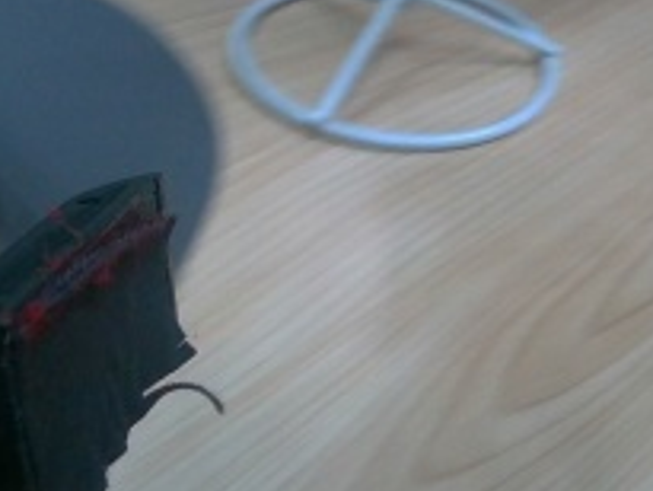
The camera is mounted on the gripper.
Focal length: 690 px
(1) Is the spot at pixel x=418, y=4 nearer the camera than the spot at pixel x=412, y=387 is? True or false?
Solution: False.
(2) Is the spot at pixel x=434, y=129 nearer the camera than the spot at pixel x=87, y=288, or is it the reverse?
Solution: spot at pixel x=87, y=288
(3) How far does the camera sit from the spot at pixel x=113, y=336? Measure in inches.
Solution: 3.2
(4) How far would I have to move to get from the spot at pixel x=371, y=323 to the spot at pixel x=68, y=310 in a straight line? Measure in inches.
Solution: 5.0
